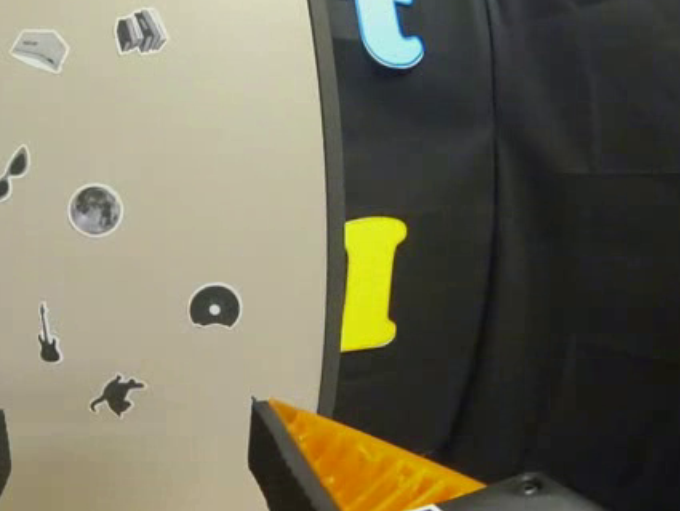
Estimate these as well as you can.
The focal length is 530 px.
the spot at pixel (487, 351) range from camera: 113.6 centimeters.
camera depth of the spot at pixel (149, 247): 38.9 centimeters.
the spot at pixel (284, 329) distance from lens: 43.3 centimeters.
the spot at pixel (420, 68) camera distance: 107.6 centimeters.
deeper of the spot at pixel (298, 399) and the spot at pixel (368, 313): The spot at pixel (368, 313).
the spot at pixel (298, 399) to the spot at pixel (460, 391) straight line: 85.8 centimeters.
